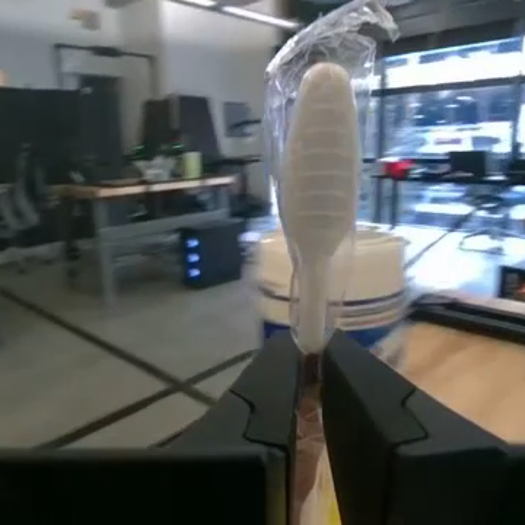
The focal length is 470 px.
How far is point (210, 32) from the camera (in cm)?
503.0
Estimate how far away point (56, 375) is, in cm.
254.2
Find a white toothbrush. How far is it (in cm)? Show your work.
Location: (320, 165)
Opposite edges: (281, 204), (355, 211)
Size in the image = sqrt((355 - 281)^2 + (211 - 204)^2) = 74 px
True size ≈ 1.4 cm
Distance from the camera = focal length * true size / size in the image = 470 * 1.4 / 74 = 8.9 cm
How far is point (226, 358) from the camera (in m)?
2.69
